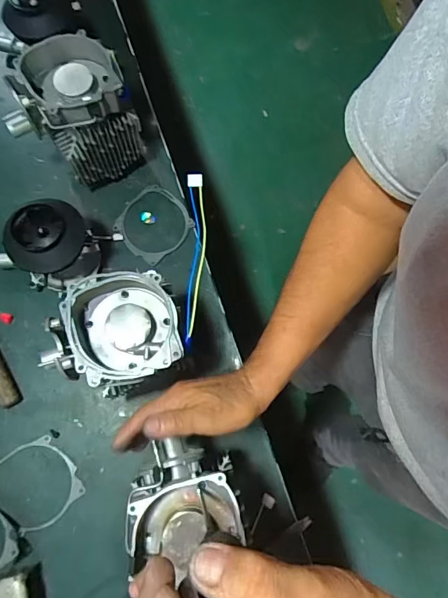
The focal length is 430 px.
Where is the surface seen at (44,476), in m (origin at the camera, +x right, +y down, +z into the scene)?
(-0.257, 0.253, 0.618)

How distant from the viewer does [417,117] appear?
0.879 feet

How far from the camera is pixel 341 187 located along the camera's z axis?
392 millimetres

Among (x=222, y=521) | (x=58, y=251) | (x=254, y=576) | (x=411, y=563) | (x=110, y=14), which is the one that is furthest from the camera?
(x=411, y=563)

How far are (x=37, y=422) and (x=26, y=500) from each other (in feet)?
0.34

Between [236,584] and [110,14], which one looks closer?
[236,584]

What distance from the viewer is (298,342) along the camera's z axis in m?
0.43

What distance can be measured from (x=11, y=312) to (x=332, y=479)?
1039 mm

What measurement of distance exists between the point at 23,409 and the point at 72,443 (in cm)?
8.9

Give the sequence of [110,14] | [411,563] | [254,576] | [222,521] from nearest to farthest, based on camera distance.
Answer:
[254,576] < [222,521] < [110,14] < [411,563]

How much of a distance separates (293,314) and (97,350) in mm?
229

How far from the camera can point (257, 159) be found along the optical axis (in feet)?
5.14

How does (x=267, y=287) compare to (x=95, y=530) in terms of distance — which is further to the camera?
(x=267, y=287)

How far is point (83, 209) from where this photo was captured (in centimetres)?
72.0

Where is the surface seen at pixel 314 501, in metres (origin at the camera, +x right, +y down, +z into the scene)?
(0.268, 0.602, 1.297)

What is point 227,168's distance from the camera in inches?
61.75

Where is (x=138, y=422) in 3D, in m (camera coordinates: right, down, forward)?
(-0.087, 0.126, 0.442)

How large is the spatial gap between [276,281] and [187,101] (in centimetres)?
83.4

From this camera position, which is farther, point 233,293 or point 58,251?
point 233,293

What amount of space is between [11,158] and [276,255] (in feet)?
3.04

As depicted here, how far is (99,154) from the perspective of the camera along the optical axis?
25.26 inches

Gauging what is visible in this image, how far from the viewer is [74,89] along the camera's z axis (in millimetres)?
560

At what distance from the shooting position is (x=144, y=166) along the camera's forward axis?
29.36 inches
